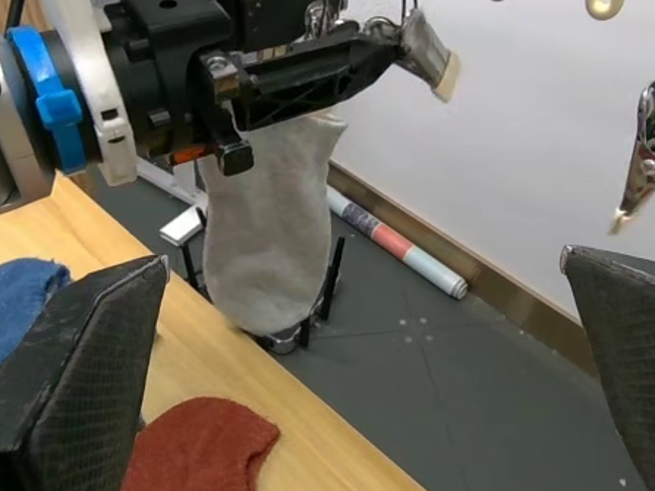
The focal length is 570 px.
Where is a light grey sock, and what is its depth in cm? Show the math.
Position in the image: (267, 219)
Endpoints: (207, 224), (331, 236)
Span in pixels = sqrt((331 - 207)**2 + (236 - 224)**2) = 125 px
True span ~ 7.5 cm
Distance from the camera = focal length * true span / span in pixels = 570 * 7.5 / 125 = 34.2 cm
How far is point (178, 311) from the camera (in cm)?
38.0
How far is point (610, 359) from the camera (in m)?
0.091
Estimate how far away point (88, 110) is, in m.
0.177
